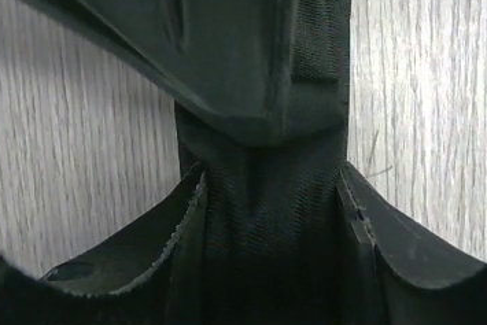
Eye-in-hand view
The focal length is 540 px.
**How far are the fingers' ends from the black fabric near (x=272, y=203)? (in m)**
0.010 m

